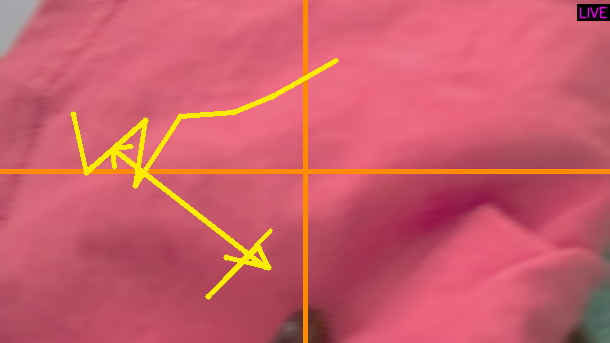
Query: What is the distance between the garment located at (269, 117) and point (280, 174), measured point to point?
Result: 0.5 inches
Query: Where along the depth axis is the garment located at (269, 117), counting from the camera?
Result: 4.1 inches
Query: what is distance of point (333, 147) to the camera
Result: 3.8 inches
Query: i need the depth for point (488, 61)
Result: 3.6 inches
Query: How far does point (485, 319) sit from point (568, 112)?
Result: 1.4 inches
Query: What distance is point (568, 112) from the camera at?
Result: 3.3 inches
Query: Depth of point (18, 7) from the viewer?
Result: 16.1 inches
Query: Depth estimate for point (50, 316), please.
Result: 4.2 inches
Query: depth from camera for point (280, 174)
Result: 3.8 inches
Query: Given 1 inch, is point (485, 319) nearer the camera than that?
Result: No
